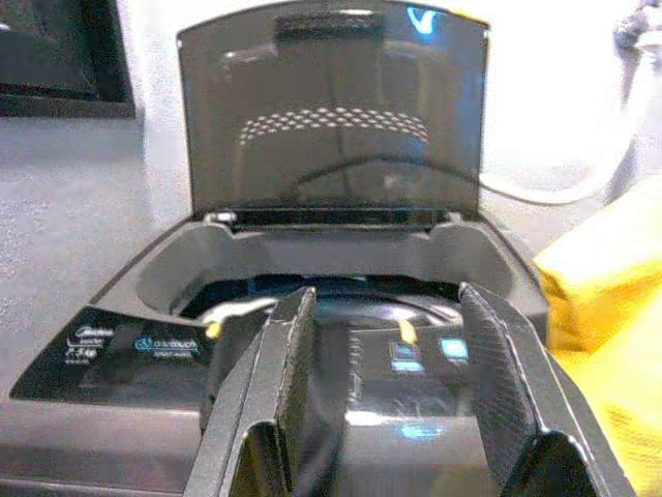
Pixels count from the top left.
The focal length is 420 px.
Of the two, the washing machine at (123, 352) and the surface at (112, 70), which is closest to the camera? The washing machine at (123, 352), by the look of it.
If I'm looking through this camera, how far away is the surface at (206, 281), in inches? It's about 24.5 inches away.
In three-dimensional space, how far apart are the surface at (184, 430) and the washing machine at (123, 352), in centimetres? Around 9.7 centimetres.
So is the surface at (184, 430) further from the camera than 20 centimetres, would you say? yes
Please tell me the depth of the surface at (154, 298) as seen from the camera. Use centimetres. Its depth is about 47.2 centimetres.
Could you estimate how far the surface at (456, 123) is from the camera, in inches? 23.7 inches, roughly.
